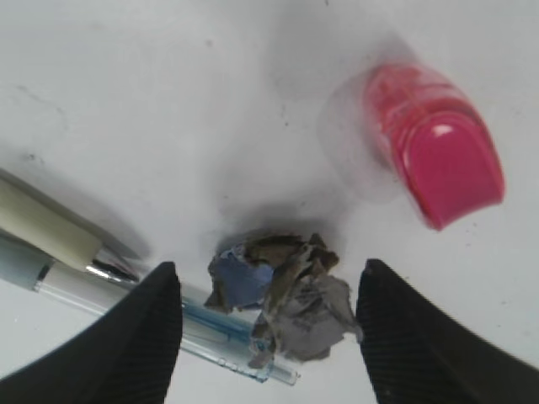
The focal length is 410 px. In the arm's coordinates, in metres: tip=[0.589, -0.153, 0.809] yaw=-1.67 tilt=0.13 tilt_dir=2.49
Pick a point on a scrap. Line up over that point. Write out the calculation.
Scrap: at (281, 295)
Where the gripper would land: (267, 272)
Offset right in the picture ≈ 0.004 m
Offset up in the picture ≈ 0.001 m
Picture right, in the arm's axes = (cos(yaw), sin(yaw)) = (cos(-1.67), sin(-1.67)) = (-0.099, -0.995)
Picture up, in the arm's axes = (-sin(yaw), cos(yaw)) = (0.995, -0.099)
Move = offset right × picture right + offset up × picture up = 0.004 × (-0.099, -0.995) + 0.001 × (0.995, -0.099) = (0.001, -0.004) m
Goal = tip + move = (0.589, -0.153) + (0.001, -0.004) = (0.590, -0.157) m
Distance to move = √(0.001² + (-0.004)²) = 0.004 m
Lined up already (within 0.02 m)? 0.004 < 0.02, so yes
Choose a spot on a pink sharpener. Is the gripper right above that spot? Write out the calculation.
Pink sharpener: at (434, 156)
Where the gripper would land: (267, 272)
Offset right in the picture ≈ 0.033 m
Offset up in the picture ≈ 0.048 m
Picture right, in the arm's axes = (cos(yaw), sin(yaw)) = (cos(-1.67), sin(-1.67)) = (-0.099, -0.995)
Picture up, in the arm's axes = (-sin(yaw), cos(yaw)) = (0.995, -0.099)
Move = offset right × picture right + offset up × picture up = 0.033 × (-0.099, -0.995) + 0.048 × (0.995, -0.099) = (0.044, -0.038) m
Goal = tip + move = (0.589, -0.153) + (0.044, -0.038) = (0.633, -0.191) m
Distance to move = √(0.044² + (-0.038)²) = 0.058 m
Lined up (within 0.02 m)? 0.058 ≥ 0.02, so no
